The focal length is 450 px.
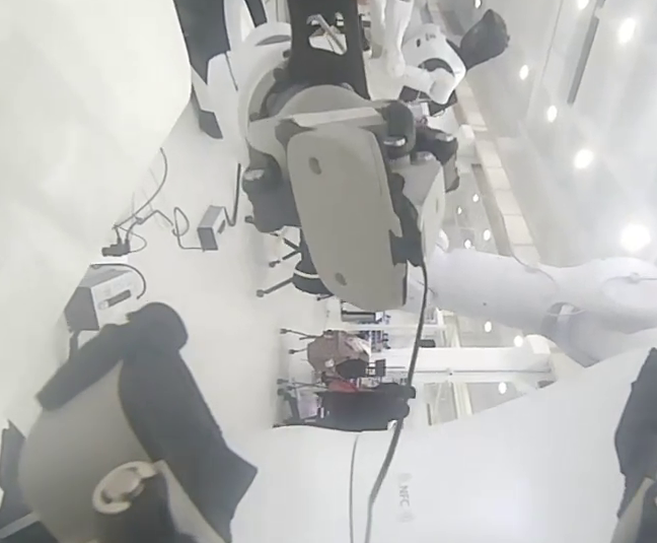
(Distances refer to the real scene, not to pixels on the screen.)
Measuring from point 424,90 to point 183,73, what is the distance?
1.90 metres

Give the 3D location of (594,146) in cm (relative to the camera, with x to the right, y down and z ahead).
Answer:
(314.1, -144.5, 502.2)

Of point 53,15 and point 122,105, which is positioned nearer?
point 53,15

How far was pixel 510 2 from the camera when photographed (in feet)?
19.87

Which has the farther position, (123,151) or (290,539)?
(123,151)

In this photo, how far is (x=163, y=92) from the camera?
602mm

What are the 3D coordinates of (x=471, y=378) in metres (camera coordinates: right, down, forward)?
(1.501, 1.114, 4.357)

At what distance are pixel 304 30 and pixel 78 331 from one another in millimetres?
1445

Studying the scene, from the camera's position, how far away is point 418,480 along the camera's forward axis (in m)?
0.33

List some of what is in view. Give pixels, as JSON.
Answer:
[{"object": "thin black zip tie", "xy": [380, 478]}]

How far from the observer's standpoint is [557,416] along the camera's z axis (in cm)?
33.3

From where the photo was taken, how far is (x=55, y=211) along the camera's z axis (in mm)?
398

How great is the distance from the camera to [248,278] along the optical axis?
3226mm

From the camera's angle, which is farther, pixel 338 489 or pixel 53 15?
pixel 53 15

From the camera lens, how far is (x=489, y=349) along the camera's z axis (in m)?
4.48

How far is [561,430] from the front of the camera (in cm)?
32.1

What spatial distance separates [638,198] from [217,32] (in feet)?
14.02

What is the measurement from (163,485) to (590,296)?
0.51m
